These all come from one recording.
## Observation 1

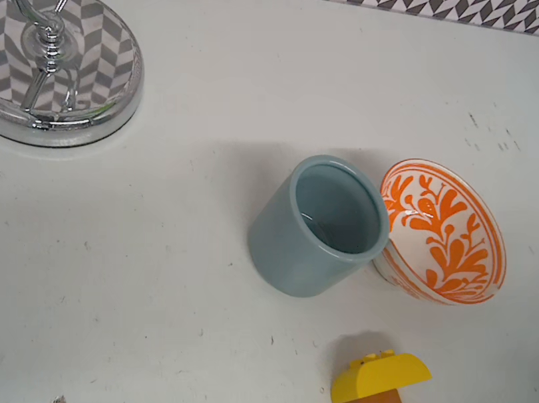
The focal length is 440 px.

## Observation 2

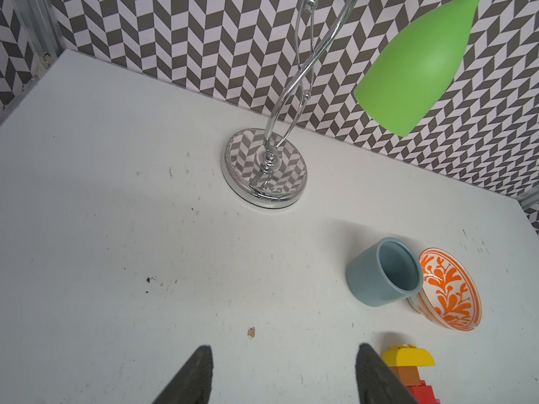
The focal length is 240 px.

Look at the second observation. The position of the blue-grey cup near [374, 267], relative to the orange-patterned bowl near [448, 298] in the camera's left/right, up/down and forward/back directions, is 15.1 cm to the left, 6.2 cm up and 7.6 cm back.
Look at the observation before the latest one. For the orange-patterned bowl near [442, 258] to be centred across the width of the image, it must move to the left.
